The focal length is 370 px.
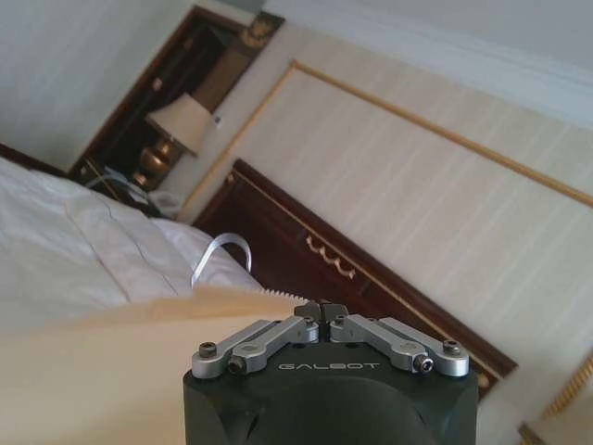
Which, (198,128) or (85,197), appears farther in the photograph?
(198,128)

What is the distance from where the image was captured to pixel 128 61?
3346 mm

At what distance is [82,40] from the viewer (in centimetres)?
301.7

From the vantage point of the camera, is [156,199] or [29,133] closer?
[156,199]

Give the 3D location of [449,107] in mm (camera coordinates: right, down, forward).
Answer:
(845, -671, 2029)

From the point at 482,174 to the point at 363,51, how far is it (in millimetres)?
1174

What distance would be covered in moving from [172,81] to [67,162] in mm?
1274

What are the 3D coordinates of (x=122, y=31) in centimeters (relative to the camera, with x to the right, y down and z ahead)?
(-154.4, -171.8, 318.3)

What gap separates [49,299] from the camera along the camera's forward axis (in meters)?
0.856

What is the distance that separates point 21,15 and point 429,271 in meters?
3.353

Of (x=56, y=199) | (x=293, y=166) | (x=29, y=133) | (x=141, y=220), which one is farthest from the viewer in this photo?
(x=29, y=133)

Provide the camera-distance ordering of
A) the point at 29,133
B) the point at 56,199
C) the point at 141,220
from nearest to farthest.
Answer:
1. the point at 56,199
2. the point at 141,220
3. the point at 29,133

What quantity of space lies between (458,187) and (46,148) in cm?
343.6

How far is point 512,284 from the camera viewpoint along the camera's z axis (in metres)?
1.632

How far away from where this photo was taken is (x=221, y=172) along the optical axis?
8.553 feet

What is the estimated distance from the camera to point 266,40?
2829 mm

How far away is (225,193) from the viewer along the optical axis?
2457 mm

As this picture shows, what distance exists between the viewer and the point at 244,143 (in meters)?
2.609

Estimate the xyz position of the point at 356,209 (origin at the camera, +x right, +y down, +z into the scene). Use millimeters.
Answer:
(328, -98, 2075)

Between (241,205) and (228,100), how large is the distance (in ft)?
3.177

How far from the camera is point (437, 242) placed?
1.828 metres

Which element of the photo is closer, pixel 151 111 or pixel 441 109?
pixel 441 109

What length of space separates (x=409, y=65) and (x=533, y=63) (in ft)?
2.167
